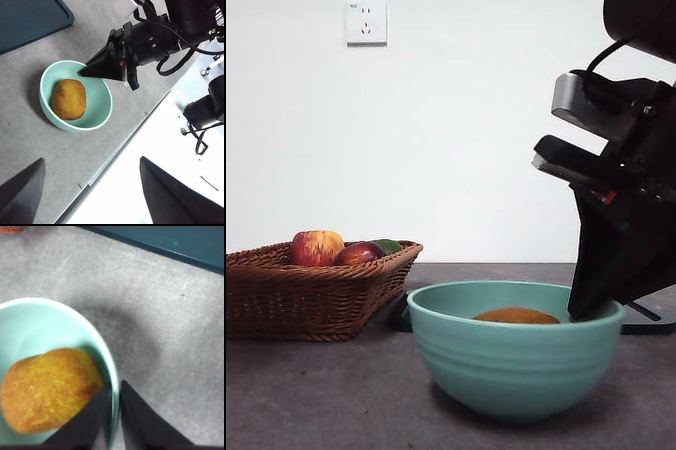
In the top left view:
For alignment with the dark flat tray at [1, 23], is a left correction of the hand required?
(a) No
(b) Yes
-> (b)
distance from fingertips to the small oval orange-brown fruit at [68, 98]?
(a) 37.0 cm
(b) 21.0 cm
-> (b)
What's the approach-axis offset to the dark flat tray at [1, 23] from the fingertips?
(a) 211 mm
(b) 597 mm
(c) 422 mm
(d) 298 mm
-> (d)
